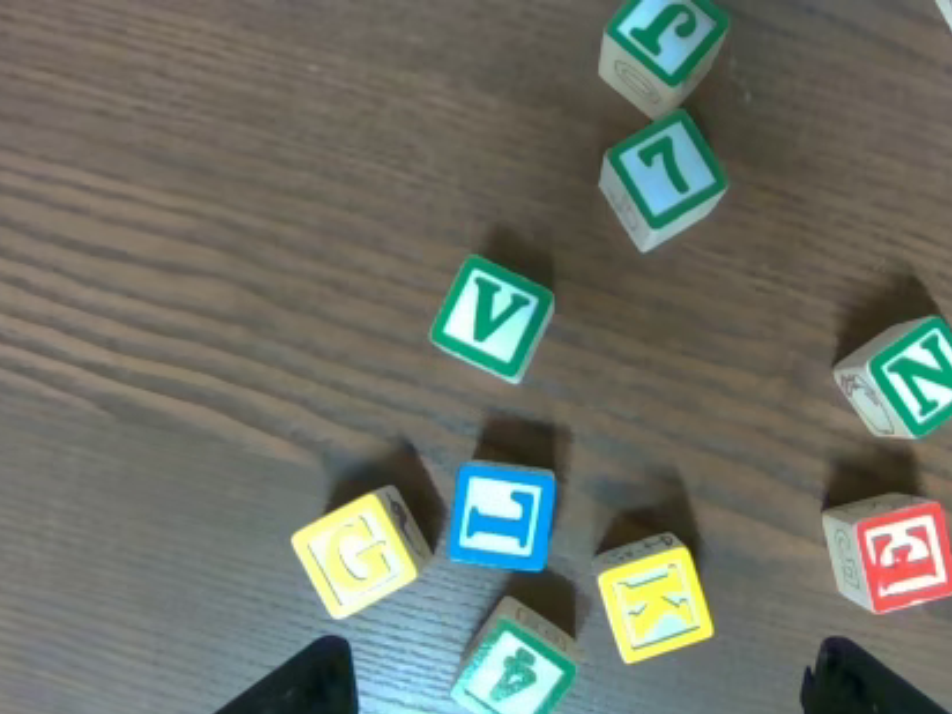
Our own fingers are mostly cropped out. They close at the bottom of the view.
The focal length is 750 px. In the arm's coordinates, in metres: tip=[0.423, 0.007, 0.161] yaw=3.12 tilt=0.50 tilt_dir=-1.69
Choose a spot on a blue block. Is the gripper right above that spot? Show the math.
Blue block: at (507, 495)
Spot straight below the gripper: (548, 544)
Offset right in the image ≈ -0.013 m
Offset up in the image ≈ 0.015 m
Image right, in the arm's axes = (cos(yaw), sin(yaw)) = (cos(3.12), sin(3.12)) = (-1.000, 0.022)
Image up, in the arm's axes = (-sin(yaw), cos(yaw)) = (-0.022, -1.000)
Move = offset right × image right + offset up × image up = -0.013 × (-1.000, 0.022) + 0.015 × (-0.022, -1.000) = (0.013, -0.015) m
New position = tip + move = (0.423, 0.007) + (0.013, -0.015) = (0.436, -0.008) m
Length of the move = √(0.013² + (-0.015)²) = 0.01985 m
Lined up (within 0.02 m)? 0.01985 < 0.02, so yes
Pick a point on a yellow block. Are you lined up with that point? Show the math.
Yellow block: at (650, 588)
Spot straight below the gripper: (548, 544)
Offset right in the image ≈ 0.031 m
Offset up in the image ≈ -0.013 m
Image right, in the arm's axes = (cos(yaw), sin(yaw)) = (cos(3.12), sin(3.12)) = (-1.000, 0.022)
Image up, in the arm's axes = (-sin(yaw), cos(yaw)) = (-0.022, -1.000)
Move = offset right × image right + offset up × image up = 0.031 × (-1.000, 0.022) + (-0.013) × (-0.022, -1.000) = (-0.031, 0.014) m
New position = tip + move = (0.423, 0.007) + (-0.031, 0.014) = (0.392, 0.021) m
Length of the move = √((-0.031)² + 0.014²) = 0.034 m
Lined up (within 0.02 m)? 0.034 ≥ 0.02, so no
